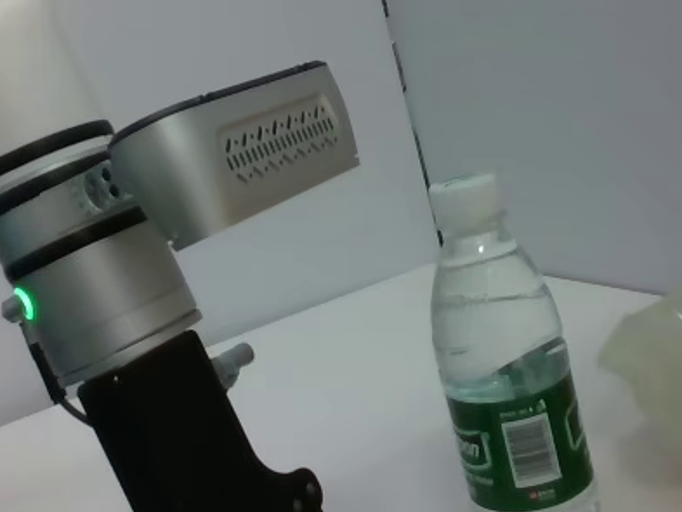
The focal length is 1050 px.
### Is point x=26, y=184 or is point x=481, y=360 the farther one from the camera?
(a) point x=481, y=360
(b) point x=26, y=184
a

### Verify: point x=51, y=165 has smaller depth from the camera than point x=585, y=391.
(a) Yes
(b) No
a

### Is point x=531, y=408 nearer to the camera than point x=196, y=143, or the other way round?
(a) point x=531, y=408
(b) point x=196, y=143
b

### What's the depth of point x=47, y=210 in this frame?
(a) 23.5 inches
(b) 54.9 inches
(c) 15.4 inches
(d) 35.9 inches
c

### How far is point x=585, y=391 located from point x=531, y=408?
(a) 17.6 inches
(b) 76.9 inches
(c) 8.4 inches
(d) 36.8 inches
c

